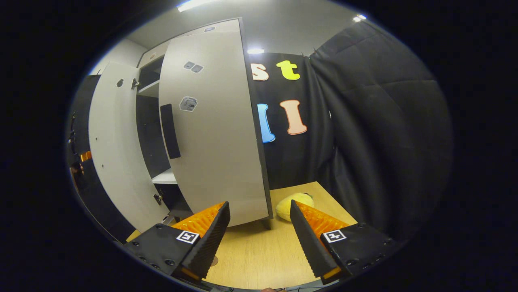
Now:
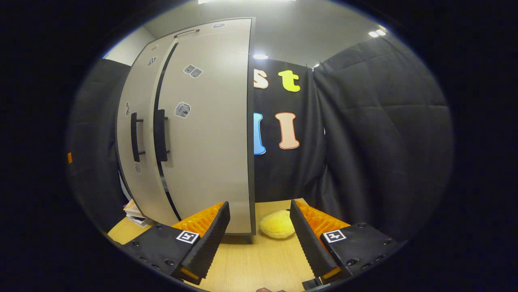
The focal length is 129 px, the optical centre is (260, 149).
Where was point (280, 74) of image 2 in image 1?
[278, 65]
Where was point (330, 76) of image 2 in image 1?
[326, 62]
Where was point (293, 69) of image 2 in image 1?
[290, 59]
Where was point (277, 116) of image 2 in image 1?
[281, 104]
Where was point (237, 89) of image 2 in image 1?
[238, 83]
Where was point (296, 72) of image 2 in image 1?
[293, 61]
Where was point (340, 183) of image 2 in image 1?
[351, 164]
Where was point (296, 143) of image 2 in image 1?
[304, 128]
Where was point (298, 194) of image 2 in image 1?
[312, 178]
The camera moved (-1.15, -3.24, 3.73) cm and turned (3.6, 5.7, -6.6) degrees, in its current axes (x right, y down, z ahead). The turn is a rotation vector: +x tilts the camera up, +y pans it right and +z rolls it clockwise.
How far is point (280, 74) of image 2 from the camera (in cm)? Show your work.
In image 1: (278, 65)
Lens distortion: too large to triangulate
Depth by eye ≈ 84.7 cm
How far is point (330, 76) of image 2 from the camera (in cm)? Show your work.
In image 1: (326, 62)
Lens distortion: too large to triangulate
Depth by eye ≈ 68.5 cm
